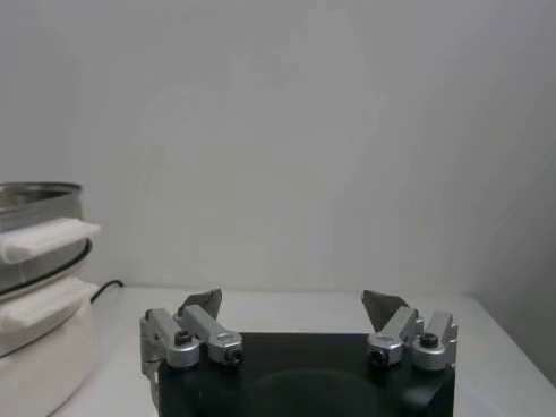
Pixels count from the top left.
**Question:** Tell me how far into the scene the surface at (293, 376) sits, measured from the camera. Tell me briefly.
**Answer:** Its depth is about 13.5 cm.

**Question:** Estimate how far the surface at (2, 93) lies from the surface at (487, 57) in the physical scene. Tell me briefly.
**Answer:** Approximately 81.3 cm.

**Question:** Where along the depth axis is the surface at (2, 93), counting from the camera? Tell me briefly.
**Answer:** Around 66.8 cm.

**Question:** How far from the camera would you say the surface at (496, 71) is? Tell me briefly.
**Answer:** Roughly 52.9 cm from the viewpoint.

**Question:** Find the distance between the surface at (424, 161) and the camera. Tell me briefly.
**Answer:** The depth is 57.1 cm.

